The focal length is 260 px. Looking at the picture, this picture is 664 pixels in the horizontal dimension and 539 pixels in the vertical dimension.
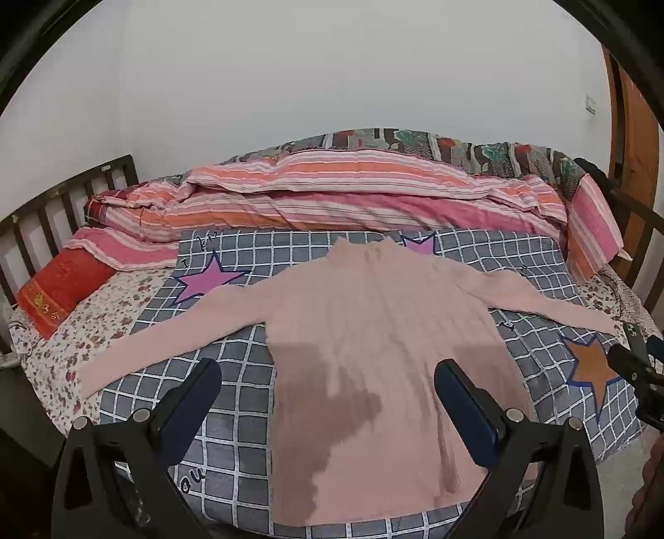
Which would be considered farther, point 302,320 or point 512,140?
point 512,140

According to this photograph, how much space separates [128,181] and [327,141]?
0.98 metres

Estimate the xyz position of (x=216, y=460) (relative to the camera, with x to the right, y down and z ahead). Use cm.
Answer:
(-13.1, 20.0, 22.7)

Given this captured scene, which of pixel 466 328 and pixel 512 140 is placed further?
pixel 512 140

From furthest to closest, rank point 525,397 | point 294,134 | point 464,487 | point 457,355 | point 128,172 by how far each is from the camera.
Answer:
point 128,172, point 294,134, point 457,355, point 525,397, point 464,487

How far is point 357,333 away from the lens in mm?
360

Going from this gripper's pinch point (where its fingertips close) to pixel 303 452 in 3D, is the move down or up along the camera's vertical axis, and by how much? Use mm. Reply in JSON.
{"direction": "down", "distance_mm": 140}

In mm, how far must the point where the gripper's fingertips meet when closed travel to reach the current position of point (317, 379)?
182

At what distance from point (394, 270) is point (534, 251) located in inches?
15.66

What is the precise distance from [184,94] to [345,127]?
667 millimetres

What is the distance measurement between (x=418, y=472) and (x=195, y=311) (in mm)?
405

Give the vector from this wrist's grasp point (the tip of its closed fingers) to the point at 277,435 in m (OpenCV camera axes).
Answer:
(-0.056, 0.128, 0.114)

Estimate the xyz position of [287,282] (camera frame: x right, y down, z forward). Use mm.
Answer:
(-76, -11, 474)

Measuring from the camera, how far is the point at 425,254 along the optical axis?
0.53 meters

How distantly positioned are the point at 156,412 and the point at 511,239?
26.96 inches

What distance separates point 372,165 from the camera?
548mm

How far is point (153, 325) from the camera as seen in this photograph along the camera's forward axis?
373 mm

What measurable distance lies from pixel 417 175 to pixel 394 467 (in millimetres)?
575

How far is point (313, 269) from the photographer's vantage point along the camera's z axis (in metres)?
0.51

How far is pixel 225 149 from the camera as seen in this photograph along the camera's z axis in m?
0.78

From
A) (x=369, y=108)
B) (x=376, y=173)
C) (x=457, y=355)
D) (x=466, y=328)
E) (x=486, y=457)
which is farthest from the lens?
(x=369, y=108)

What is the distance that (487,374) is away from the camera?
0.27 metres

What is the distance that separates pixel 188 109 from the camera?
700 mm

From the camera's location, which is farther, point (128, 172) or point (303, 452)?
point (128, 172)

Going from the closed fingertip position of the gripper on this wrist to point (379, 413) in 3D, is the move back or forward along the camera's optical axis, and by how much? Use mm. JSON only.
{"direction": "forward", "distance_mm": 124}

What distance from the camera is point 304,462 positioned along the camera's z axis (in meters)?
0.22

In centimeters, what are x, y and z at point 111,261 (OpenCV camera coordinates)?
(-65.6, -8.2, 56.0)
